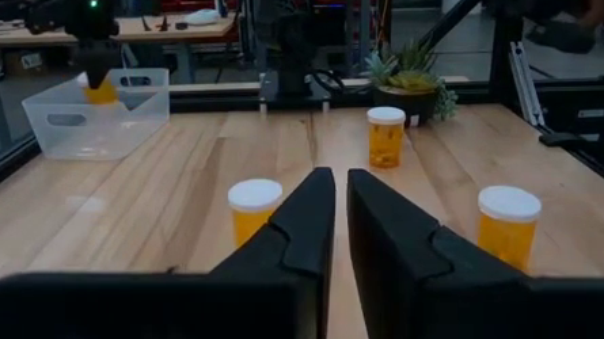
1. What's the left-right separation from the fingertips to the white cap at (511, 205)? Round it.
15 centimeters to the right.
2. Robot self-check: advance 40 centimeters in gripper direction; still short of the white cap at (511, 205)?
No.
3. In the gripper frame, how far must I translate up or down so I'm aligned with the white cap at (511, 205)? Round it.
12 centimeters down.
